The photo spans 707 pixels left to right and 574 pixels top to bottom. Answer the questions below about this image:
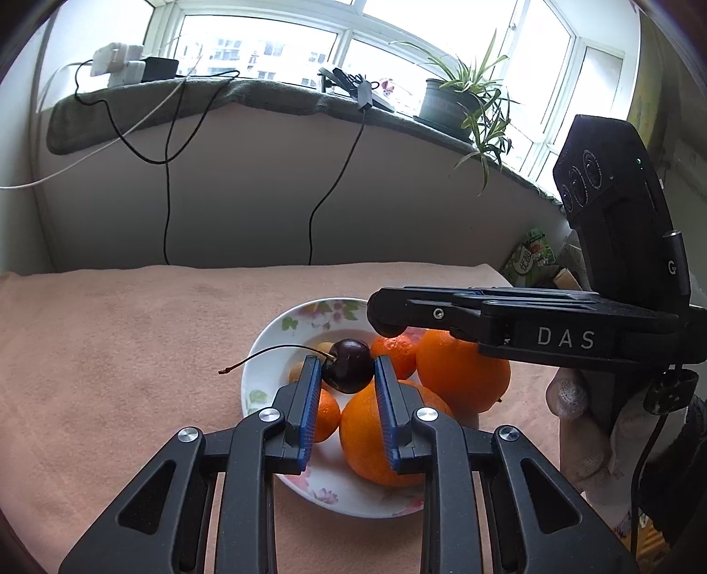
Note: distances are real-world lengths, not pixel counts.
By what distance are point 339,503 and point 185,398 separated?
12.4 cm

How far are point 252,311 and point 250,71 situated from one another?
1077 millimetres

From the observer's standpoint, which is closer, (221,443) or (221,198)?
(221,443)

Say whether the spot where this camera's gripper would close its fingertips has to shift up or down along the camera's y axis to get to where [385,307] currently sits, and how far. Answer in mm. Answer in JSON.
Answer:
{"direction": "up", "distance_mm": 28}

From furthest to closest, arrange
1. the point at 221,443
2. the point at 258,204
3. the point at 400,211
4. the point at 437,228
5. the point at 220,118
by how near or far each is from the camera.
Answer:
the point at 437,228 > the point at 400,211 > the point at 258,204 > the point at 220,118 > the point at 221,443

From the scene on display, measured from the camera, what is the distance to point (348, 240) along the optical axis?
0.475 meters

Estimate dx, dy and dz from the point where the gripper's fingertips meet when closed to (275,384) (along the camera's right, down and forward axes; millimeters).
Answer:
(-49, 26, 41)

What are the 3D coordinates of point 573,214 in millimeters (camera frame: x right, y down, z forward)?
(134, -47, 115)

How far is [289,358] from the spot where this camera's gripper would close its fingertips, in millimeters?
75

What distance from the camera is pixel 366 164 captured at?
38.8cm

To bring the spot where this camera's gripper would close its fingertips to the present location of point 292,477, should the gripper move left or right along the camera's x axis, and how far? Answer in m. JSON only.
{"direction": "left", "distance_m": 0.030}

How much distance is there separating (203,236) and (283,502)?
0.360 metres

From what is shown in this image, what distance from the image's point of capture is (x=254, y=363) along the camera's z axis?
0.545 ft

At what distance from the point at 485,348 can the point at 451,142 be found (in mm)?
470

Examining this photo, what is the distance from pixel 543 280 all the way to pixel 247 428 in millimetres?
927

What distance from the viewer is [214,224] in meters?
0.354

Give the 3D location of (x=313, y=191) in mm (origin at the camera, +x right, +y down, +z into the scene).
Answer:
(-51, -154, 385)

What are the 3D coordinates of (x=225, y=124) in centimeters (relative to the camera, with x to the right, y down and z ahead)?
(-15.6, -21.5, 27.0)

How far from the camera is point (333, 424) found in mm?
144

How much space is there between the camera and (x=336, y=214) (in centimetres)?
42.9

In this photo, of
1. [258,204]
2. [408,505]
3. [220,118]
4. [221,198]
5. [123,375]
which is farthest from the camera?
[258,204]

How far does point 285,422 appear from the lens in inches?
3.00

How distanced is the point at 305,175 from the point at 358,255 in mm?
196

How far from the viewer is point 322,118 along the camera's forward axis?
12.47 inches

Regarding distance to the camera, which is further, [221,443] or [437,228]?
[437,228]

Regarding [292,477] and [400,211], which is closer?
[292,477]

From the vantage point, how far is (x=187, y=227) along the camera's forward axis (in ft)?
1.109
